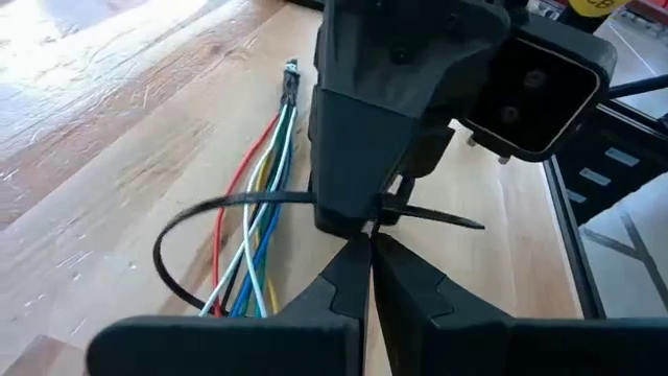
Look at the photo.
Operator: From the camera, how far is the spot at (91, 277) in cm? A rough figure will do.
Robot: 15
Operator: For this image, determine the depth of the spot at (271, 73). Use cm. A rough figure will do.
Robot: 29
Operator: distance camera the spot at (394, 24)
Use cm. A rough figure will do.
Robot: 11
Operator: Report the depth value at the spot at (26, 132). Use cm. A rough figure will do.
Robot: 18
